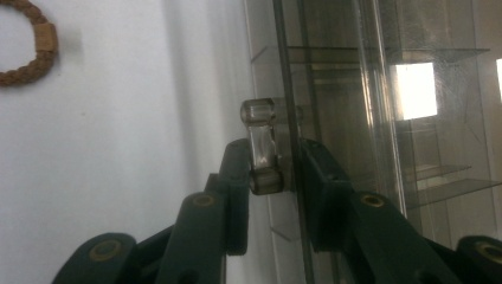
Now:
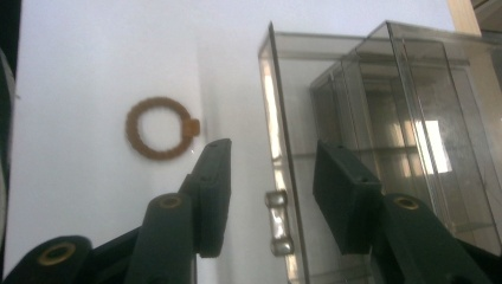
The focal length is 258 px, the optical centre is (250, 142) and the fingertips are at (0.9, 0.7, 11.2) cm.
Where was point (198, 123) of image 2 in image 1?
[54, 30]
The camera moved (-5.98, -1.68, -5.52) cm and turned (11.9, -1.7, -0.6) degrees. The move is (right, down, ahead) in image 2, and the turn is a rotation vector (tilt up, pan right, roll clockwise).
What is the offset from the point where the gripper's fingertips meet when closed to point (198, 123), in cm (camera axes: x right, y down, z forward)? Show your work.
In image 1: (54, 30)
Lens distortion: small
Without the rotation = (54, 30) rotated by (-11.9, 1.7, 0.6) degrees = (78, 89)
Shift in x = 78 - 198 = -120 px
Pixels from centre = 78 - 250 = -172 px
Depth = (focal length · move right - pixels from centre · move ahead) / shift = (258 · (-5.98) - (-172) · (-5.52)) / (-120) = (-1542.84 - 949.44) / (-120) = -2492.28 / (-120) = 20.8 cm
Right of the camera = (x - centre x) · depth / focal length = (198 - 250) · 20.8 / 258 = -4.2 cm
Down from the camera = (y - centre y) · depth / focal length = (123 - 142) · 20.8 / 258 = -1.5 cm
Offset = (right, down, depth) - fingertips = (-4.2, -1.5, 20.8) - (0.9, 0.7, 11.2) = (-5.1, -2.2, 9.6) cm
Between the fingers? no
